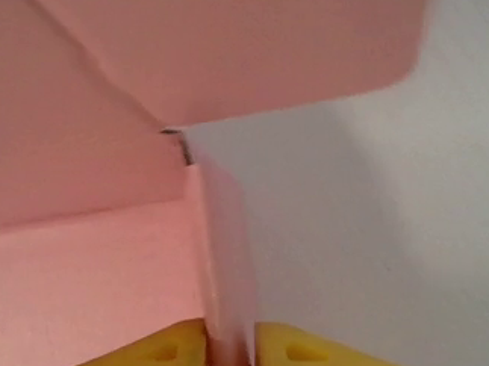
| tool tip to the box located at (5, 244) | 67 mm. |
